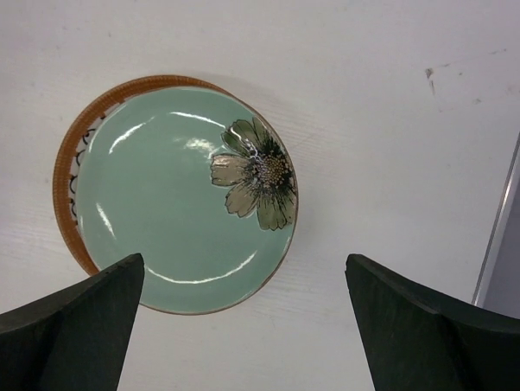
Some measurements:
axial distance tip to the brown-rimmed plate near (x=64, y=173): 0.137 m
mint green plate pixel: (x=183, y=199)
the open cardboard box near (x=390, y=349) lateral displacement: not in frame
